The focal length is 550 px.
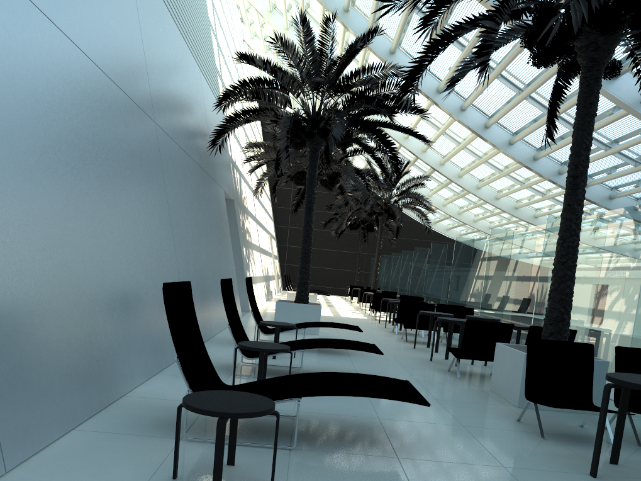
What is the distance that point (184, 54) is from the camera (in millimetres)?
11619

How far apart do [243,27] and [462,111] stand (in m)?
16.6

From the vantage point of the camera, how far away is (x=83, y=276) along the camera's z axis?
465 cm

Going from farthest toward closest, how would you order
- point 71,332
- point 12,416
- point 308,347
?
point 308,347 → point 71,332 → point 12,416

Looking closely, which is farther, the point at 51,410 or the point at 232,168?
the point at 232,168

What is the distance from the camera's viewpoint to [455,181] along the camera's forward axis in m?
24.8

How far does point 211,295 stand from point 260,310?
696 cm

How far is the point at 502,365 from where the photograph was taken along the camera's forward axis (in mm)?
6827

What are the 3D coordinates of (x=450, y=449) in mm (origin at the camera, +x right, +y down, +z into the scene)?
(1074, 1695, 4284)

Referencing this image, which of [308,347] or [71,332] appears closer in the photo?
[71,332]

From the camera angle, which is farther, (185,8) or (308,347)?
(185,8)

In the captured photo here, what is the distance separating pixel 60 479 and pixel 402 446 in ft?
8.33

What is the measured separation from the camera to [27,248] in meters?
3.81

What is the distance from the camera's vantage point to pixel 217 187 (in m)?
13.4

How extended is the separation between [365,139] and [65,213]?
15.7 meters

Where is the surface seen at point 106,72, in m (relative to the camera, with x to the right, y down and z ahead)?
(-2.30, -1.77, 6.33)

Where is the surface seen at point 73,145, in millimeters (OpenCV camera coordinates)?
(-2142, -801, 4984)

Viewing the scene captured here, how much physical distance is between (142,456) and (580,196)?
581cm

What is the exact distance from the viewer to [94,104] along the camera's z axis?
18.8ft

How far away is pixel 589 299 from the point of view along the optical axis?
8.34 metres

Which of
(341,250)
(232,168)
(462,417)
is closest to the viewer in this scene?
(462,417)

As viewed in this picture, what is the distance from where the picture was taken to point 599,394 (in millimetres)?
6193

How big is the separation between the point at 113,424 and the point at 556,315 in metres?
5.24
